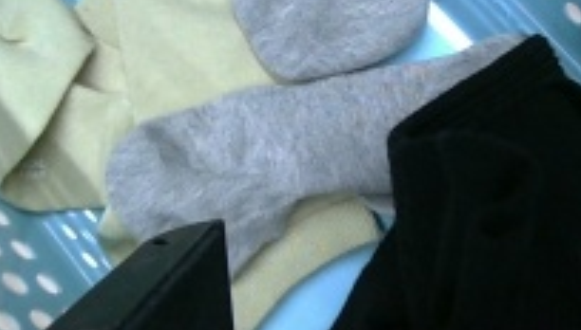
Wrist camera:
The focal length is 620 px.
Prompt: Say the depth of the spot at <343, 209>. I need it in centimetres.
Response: 21.4 cm.

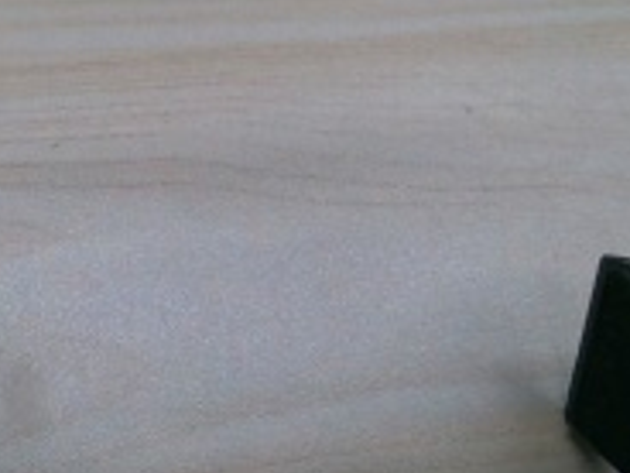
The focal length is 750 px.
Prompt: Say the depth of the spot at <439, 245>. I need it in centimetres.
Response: 12.4 cm.

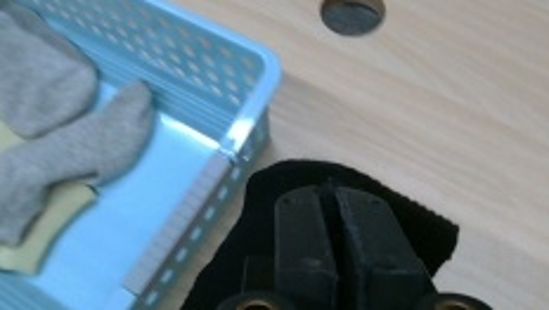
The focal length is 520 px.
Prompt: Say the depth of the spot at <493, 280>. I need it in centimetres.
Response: 30.3 cm.

